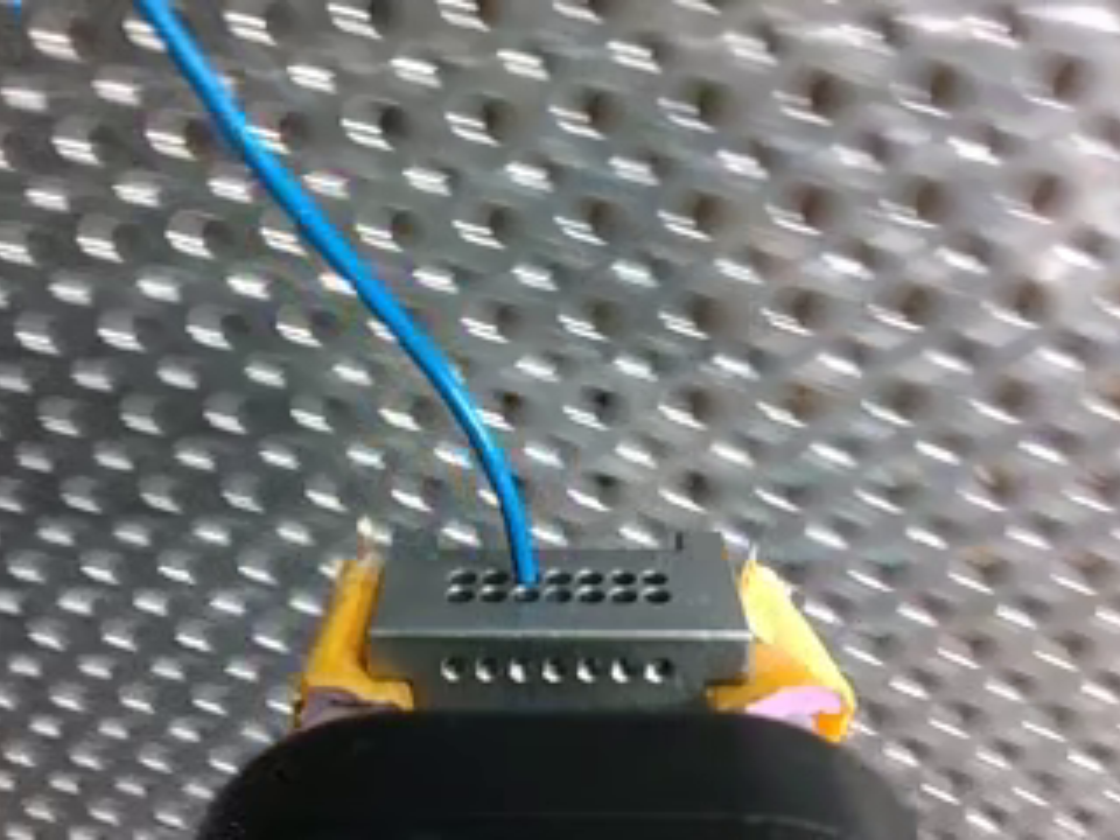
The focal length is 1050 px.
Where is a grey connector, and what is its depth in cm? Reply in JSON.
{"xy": [617, 638], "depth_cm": 11.3}
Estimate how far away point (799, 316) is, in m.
0.205
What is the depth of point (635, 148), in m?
0.196
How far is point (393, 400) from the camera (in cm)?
22.6
